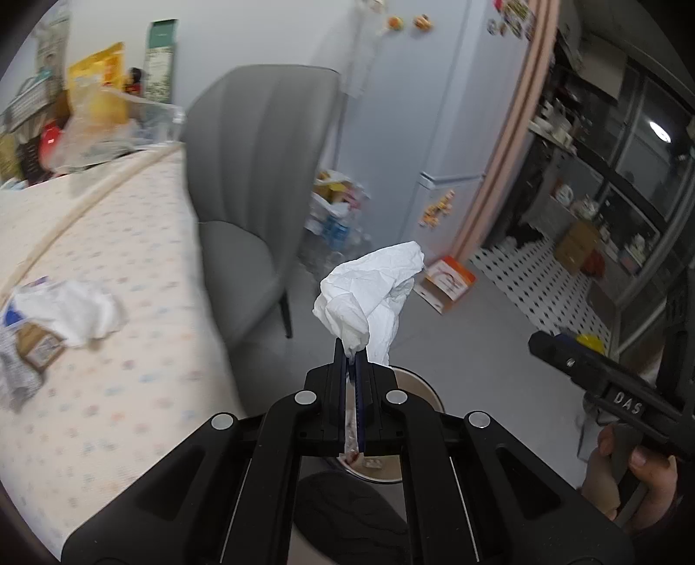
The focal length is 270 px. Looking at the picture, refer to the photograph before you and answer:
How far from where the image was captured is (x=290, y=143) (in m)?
0.506

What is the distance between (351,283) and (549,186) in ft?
8.591

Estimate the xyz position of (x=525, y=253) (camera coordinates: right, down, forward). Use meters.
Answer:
(1.405, -0.199, 1.767)

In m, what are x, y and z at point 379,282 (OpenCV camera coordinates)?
(0.018, 0.002, 0.147)

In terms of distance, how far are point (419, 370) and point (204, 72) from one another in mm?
1356

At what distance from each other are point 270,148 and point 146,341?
53.8 cm

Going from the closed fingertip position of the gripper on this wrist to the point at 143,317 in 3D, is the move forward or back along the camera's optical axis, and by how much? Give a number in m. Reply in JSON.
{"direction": "forward", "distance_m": 0.029}

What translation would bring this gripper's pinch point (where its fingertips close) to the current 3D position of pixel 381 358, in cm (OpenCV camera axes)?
(1.8, 0.6, 0.0)

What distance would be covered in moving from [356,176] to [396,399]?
1143mm

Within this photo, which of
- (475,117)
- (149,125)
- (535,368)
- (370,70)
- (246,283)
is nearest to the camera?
(149,125)

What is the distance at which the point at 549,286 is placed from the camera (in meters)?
1.536

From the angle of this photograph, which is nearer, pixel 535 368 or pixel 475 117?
pixel 475 117

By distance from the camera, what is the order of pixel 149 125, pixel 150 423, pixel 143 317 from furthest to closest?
pixel 149 125
pixel 143 317
pixel 150 423

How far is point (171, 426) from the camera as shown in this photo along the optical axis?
0.115 m

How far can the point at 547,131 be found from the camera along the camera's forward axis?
3.672 feet

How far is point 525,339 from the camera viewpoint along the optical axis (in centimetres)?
116.4

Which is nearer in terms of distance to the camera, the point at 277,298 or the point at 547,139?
the point at 277,298

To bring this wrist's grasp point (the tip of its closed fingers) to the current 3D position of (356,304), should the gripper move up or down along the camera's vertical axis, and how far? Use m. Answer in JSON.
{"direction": "up", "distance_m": 0.022}

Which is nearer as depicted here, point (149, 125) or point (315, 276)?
point (149, 125)

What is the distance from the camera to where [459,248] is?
131.1 cm

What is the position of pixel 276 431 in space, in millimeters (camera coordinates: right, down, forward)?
(-19, 41, 62)

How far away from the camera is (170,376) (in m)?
0.137

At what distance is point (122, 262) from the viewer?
0.189 meters

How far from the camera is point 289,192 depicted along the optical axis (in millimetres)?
519

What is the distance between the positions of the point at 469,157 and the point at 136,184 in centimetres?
100.4

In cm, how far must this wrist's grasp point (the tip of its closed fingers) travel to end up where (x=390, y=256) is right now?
6.7

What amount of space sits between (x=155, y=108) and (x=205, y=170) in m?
0.325
